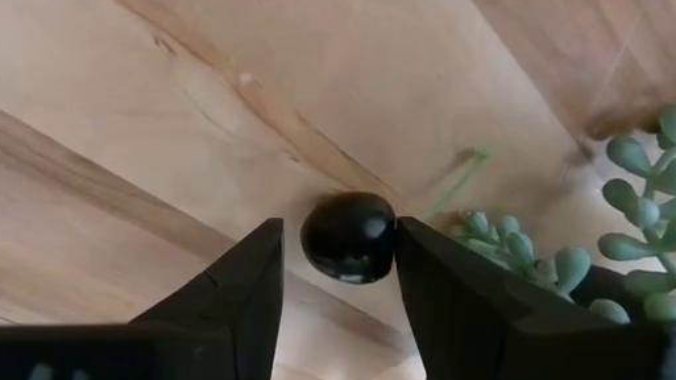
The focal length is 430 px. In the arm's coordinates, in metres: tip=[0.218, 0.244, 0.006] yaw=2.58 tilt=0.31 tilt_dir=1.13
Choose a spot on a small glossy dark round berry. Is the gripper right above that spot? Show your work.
Small glossy dark round berry: pixel (347, 234)
Going straight down, the gripper lands at: (344, 229)
Offset right in the picture ≈ 0.001 m
Offset up in the picture ≈ -0.001 m
Picture right, in the arm's axes = (cos(yaw), sin(yaw)) = (cos(2.58), sin(2.58)) = (-0.846, 0.533)
Picture up, in the arm's axes = (-sin(yaw), cos(yaw)) = (-0.533, -0.846)
Move = offset right × picture right + offset up × picture up = 0.001 × (-0.846, 0.533) + (-0.001) × (-0.533, -0.846) = (0.000, 0.001) m
Goal = tip + move = (0.218, 0.244) + (0.000, 0.001) = (0.218, 0.245) m
Length of the move = √(0.000² + 0.001²) = 0.001 m
Lined up (within 0.02 m)? 0.001 < 0.02, so yes
